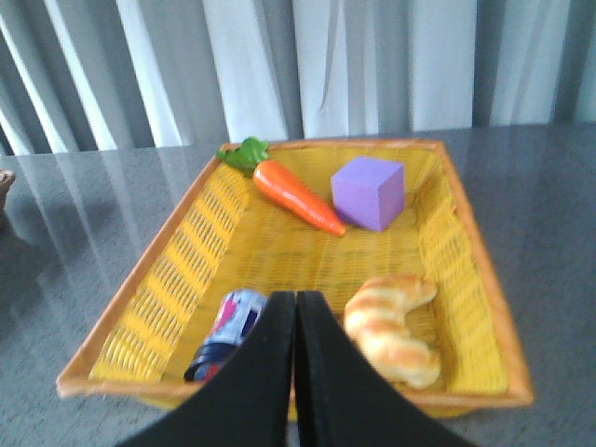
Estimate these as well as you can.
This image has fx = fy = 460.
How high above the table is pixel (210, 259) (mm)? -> 22
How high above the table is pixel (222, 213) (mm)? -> 35
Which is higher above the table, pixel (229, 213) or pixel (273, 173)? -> pixel (273, 173)
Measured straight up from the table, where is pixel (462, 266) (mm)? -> 51
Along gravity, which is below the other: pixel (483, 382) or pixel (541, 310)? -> pixel (541, 310)
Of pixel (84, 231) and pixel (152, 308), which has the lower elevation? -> pixel (84, 231)
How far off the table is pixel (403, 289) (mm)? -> 39
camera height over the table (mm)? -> 310
